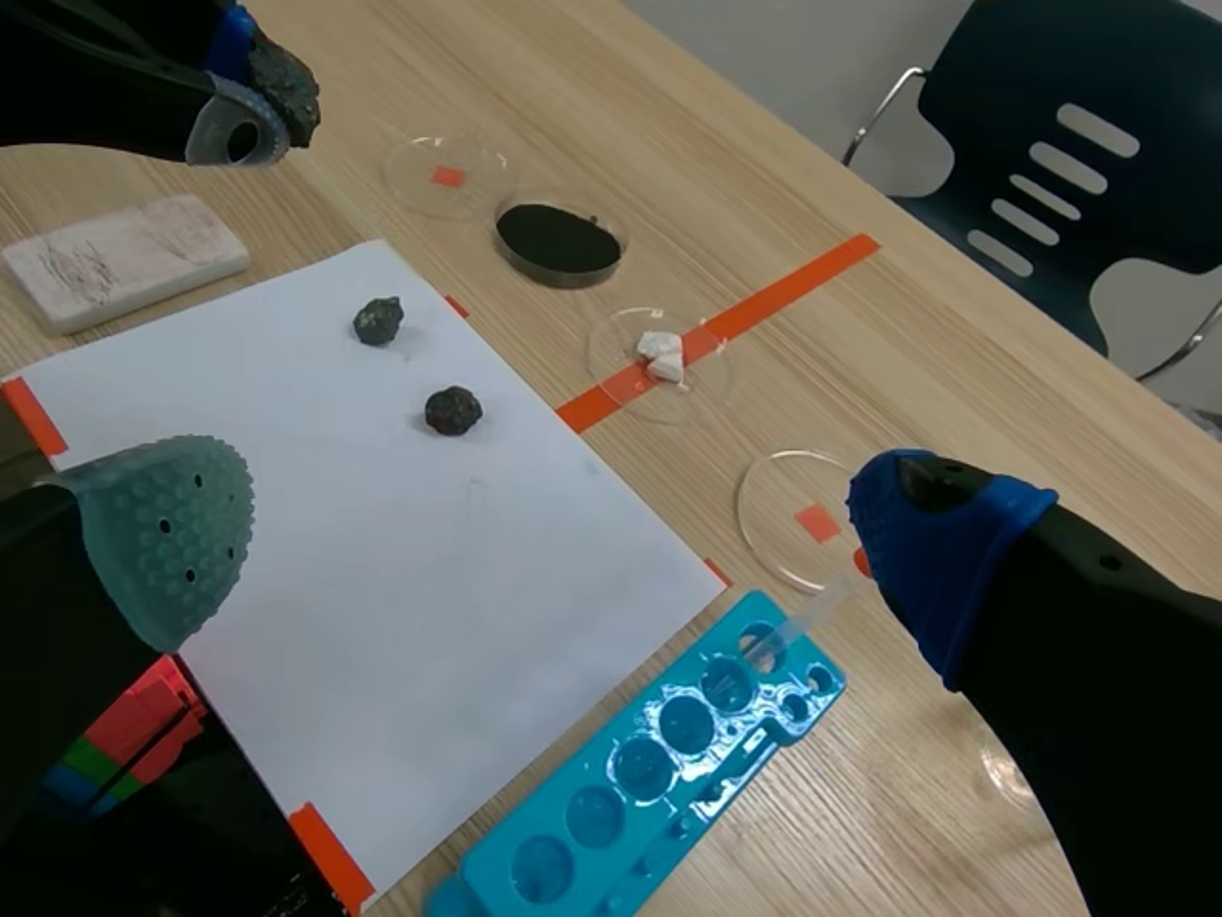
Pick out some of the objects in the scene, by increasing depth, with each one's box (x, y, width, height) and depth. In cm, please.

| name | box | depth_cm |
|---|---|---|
| dark rock | [248, 31, 73, 116] | 22.7 |
| blue test tube rack | [426, 592, 418, 325] | 24.1 |
| white paper sheet | [23, 243, 701, 651] | 34.5 |
| dark rock | [424, 386, 59, 50] | 38.2 |
| dark rock | [353, 296, 52, 50] | 40.3 |
| white stone | [647, 353, 37, 33] | 44.0 |
| white stone | [636, 331, 48, 30] | 44.5 |
| black chair | [844, 0, 378, 355] | 99.0 |

